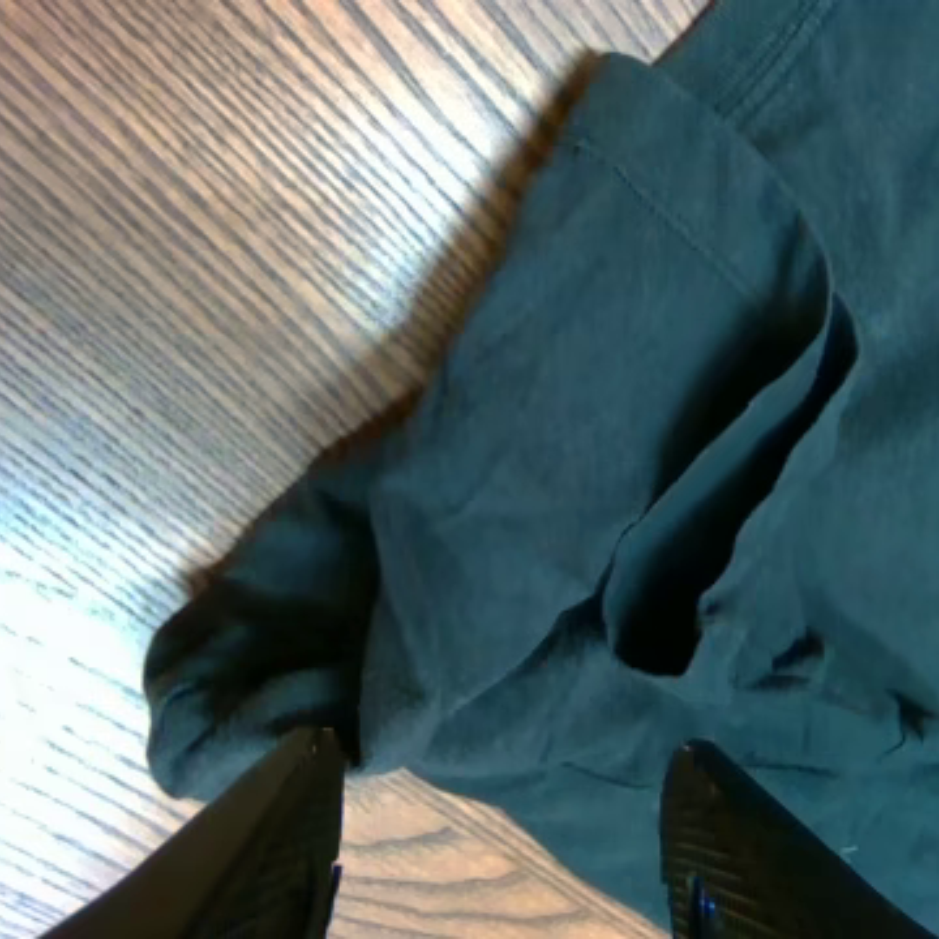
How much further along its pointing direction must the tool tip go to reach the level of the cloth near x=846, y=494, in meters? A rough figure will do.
It's 0.15 m.

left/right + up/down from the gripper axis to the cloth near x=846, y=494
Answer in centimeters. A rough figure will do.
Shift 10 cm right and 4 cm down.

